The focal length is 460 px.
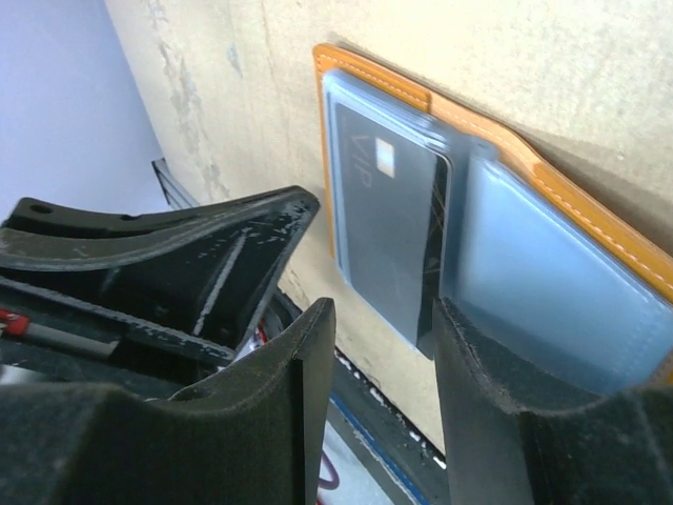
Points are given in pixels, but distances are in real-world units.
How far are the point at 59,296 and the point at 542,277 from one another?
0.547ft

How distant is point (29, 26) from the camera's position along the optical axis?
0.53 meters

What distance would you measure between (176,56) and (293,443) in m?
0.34

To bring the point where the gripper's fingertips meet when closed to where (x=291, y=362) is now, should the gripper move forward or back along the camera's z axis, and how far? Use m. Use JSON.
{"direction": "back", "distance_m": 0.057}

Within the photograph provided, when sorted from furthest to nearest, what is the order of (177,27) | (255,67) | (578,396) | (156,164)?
(156,164) > (177,27) > (255,67) > (578,396)

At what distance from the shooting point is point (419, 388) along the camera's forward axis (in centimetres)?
23.0

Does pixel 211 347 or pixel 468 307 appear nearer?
pixel 468 307

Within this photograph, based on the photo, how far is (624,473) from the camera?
33mm

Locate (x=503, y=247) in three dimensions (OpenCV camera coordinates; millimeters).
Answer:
(43, -1, 114)

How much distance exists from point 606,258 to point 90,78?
632mm

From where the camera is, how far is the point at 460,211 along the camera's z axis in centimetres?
12.4

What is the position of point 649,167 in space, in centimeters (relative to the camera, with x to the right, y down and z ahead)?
(6.4, -1.7, 8.6)

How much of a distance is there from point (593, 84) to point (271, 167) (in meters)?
0.21

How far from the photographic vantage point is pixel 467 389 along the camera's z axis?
82mm

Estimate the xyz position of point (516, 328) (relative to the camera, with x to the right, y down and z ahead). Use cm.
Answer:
(4.9, 2.1, 12.0)

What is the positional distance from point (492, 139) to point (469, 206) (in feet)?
0.06

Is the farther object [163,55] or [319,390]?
[163,55]

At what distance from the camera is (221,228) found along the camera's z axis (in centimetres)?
20.0

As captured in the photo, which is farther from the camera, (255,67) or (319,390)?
(255,67)

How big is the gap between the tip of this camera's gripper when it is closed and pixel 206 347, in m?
0.10

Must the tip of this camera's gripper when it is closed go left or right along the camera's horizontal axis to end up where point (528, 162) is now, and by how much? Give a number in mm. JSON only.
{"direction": "right", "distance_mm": 30}

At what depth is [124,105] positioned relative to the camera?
607 millimetres

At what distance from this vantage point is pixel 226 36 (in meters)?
0.25

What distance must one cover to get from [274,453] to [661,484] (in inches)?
2.16

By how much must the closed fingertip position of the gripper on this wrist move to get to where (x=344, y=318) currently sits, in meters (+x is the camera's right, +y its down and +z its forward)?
(-0.010, 0.022, 0.131)

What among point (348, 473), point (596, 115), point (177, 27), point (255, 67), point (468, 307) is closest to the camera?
point (596, 115)

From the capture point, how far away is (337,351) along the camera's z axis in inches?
12.53
